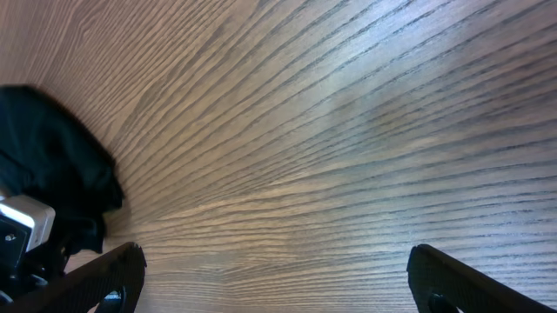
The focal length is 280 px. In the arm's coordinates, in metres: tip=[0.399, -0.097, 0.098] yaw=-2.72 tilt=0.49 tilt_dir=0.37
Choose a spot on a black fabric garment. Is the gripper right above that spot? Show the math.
Black fabric garment: pixel (57, 164)
Spot straight below the gripper: (354, 152)
Error right in the image ≈ -0.338 m
Error up in the image ≈ -0.073 m
Image right, in the arm's axes = (cos(yaw), sin(yaw)) = (cos(-2.72), sin(-2.72)) = (-0.912, -0.409)
Image up, in the arm's axes = (-sin(yaw), cos(yaw)) = (0.409, -0.912)
Move = error right × image right + error up × image up = -0.338 × (-0.912, -0.409) + (-0.073) × (0.409, -0.912) = (0.278, 0.205) m
Goal = tip + move = (0.399, -0.097) + (0.278, 0.205) = (0.677, 0.108) m
Distance to move = √(0.278² + 0.205²) = 0.345 m
Lined up (within 0.02 m)? 0.345 ≥ 0.02, so no
